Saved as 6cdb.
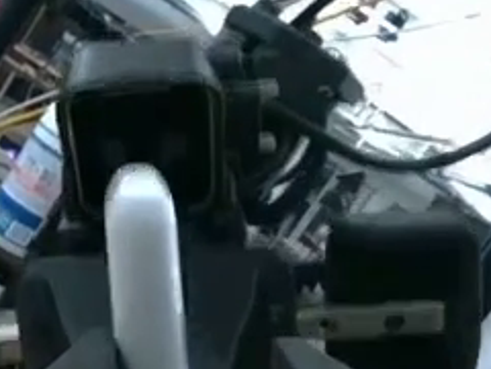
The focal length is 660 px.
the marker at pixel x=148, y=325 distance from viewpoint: 11 cm.
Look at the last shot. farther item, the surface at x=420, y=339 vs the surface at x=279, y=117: The surface at x=279, y=117.
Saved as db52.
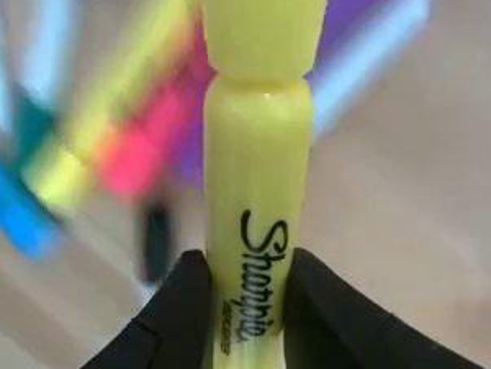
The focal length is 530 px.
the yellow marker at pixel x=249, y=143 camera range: 7 cm.
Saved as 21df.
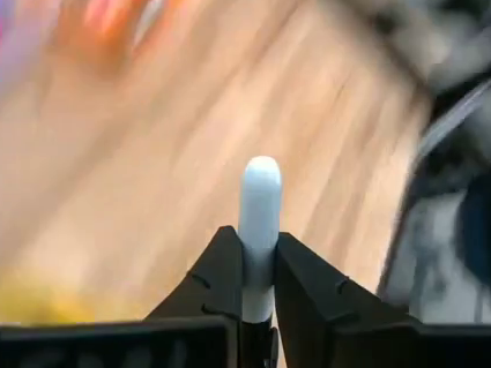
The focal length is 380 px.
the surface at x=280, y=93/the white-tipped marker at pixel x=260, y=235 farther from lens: The surface at x=280, y=93.
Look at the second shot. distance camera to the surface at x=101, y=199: 21 cm.
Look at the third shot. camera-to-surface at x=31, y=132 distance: 31 cm.
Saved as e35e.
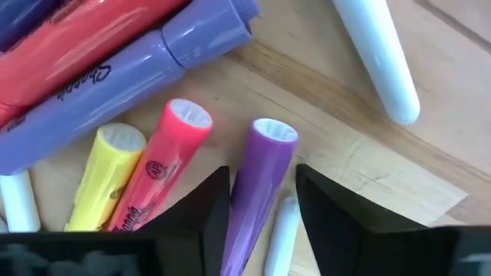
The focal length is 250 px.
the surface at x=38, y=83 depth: 8 cm.
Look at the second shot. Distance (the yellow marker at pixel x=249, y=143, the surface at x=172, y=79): 10 cm.
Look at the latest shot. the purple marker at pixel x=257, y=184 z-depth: 9 cm.
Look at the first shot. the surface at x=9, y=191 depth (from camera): 94 cm.
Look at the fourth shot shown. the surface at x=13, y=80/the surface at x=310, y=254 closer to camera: The surface at x=13, y=80.
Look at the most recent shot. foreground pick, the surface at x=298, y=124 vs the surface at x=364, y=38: The surface at x=364, y=38.
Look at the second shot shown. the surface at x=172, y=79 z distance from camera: 17 cm.
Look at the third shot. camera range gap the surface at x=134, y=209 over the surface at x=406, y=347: 31 cm.
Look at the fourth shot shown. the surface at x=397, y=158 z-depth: 10 cm.
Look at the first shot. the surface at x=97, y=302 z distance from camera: 17 cm.
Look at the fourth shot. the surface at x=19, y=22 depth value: 8 cm.
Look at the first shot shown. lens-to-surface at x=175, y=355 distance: 11 cm.
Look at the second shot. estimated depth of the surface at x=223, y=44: 7 cm.
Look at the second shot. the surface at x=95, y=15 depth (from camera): 18 cm.
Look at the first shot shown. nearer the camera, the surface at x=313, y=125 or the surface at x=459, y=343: The surface at x=459, y=343.
